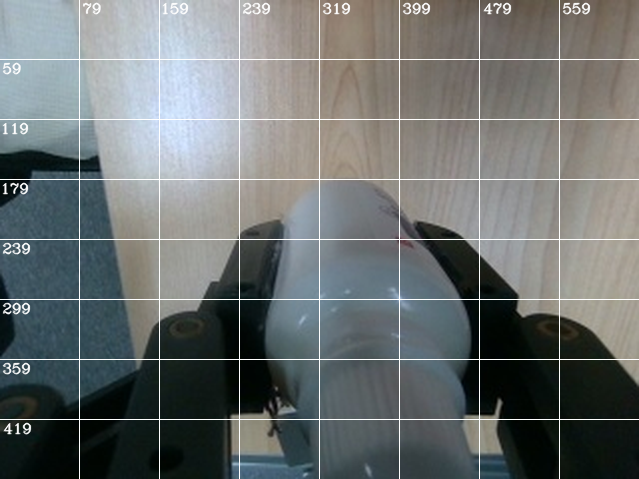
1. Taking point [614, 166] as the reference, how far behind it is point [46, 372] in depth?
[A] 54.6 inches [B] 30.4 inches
[B]
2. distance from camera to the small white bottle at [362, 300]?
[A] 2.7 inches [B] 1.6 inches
[A]
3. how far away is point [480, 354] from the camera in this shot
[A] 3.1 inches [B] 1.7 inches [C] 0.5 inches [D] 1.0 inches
[A]
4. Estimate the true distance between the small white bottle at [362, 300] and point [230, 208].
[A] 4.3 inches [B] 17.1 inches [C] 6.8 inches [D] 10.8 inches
[C]
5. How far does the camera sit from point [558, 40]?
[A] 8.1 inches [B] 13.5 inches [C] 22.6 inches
[A]
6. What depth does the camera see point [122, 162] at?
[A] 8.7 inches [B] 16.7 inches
[A]
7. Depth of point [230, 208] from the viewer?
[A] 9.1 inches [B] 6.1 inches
[A]
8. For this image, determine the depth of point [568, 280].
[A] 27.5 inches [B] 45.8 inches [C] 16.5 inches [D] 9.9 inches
[D]
